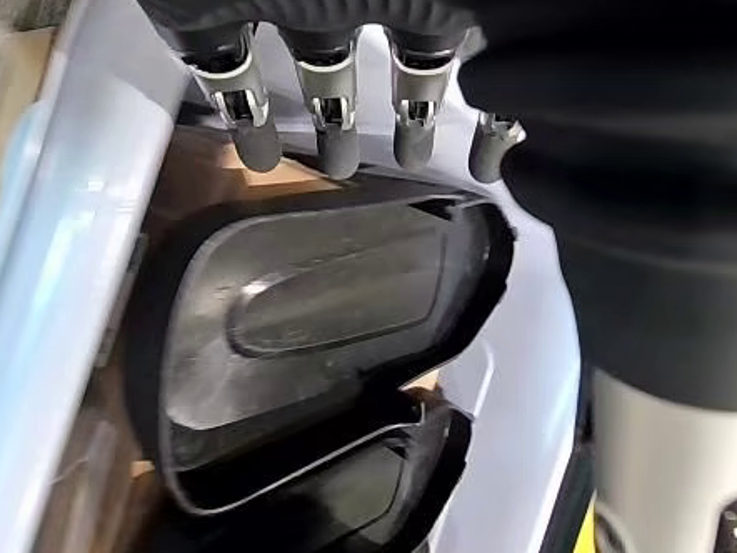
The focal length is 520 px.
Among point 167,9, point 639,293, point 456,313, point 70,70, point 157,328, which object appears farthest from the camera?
point 456,313

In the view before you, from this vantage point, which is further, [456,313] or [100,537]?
[456,313]

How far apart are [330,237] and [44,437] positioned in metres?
0.17

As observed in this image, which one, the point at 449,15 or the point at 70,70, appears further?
the point at 70,70

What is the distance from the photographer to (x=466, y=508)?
1.450 feet

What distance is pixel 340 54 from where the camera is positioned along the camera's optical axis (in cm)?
12.9

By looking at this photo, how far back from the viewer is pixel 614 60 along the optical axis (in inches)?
1.94

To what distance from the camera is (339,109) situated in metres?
0.15

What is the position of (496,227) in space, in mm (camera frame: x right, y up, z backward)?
(95, 37, -389)

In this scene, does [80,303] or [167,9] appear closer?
[167,9]

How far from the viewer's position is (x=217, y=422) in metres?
0.25

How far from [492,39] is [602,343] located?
0.128ft

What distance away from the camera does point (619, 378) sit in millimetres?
63

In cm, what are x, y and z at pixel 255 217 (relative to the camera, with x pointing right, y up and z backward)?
(-4.4, 2.3, -20.2)

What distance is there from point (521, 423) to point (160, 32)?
407 mm

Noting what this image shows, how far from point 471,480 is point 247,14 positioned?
432 millimetres

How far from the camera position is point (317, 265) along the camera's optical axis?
276mm

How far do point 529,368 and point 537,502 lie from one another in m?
0.10

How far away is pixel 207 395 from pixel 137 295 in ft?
0.23

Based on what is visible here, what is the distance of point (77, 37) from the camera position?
129 millimetres

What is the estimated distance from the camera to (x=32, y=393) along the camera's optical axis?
0.445ft

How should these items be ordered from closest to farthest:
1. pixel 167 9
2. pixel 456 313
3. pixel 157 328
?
pixel 167 9
pixel 157 328
pixel 456 313

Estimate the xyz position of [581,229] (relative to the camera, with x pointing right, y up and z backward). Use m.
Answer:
(0.024, 0.005, -0.059)
